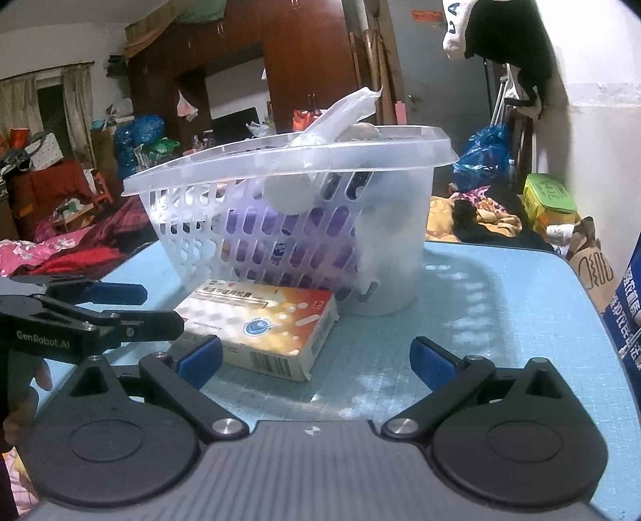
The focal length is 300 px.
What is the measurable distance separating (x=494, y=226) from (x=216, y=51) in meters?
2.72

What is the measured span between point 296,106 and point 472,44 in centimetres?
169.3

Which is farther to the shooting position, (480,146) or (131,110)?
(131,110)

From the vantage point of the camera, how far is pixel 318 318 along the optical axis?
196 millimetres

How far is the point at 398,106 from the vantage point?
2236mm

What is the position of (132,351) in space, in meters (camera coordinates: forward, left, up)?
(0.219, 0.164, -0.073)

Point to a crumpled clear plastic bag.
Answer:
(344,110)

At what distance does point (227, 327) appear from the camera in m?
0.20

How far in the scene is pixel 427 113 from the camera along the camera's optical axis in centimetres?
214.5

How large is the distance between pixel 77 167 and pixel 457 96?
3.71 meters

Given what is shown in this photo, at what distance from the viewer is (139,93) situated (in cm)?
255.5

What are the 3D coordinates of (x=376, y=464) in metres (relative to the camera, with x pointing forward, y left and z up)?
(0.047, -0.011, -0.037)

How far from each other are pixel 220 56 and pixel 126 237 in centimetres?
210.9

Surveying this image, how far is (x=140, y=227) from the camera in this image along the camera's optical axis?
111.6 centimetres

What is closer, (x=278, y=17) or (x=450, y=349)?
(x=450, y=349)

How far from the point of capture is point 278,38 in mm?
1921

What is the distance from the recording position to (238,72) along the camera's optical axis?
8.453 feet

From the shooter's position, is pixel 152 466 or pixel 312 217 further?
pixel 312 217
